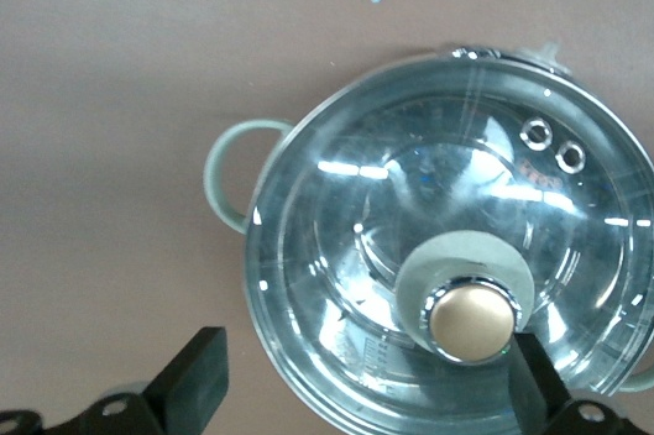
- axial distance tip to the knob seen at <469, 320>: 4.5 cm
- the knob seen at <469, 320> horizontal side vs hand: right
